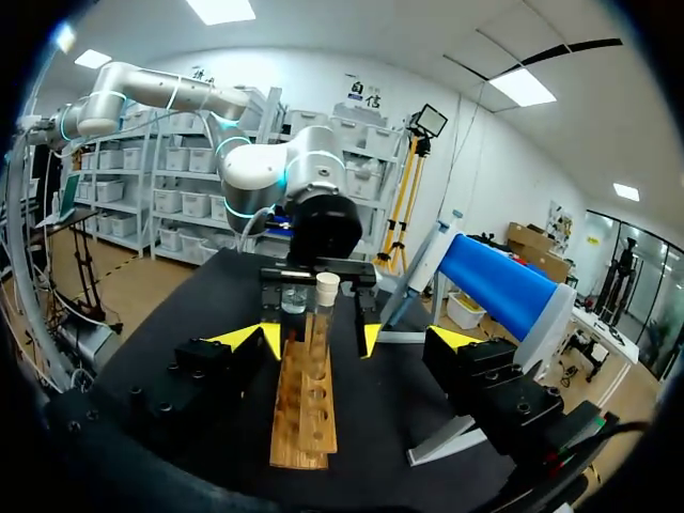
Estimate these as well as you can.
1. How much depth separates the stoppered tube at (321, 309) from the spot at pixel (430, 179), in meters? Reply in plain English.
Estimated 2.211 m.
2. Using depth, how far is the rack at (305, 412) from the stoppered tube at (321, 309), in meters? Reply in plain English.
~0.114 m
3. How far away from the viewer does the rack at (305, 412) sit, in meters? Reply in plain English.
0.184 m, roughly.
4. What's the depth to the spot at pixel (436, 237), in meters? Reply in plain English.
It's about 0.335 m away.
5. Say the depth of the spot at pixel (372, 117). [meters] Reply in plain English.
The camera is 2.138 m from the spot at pixel (372, 117).
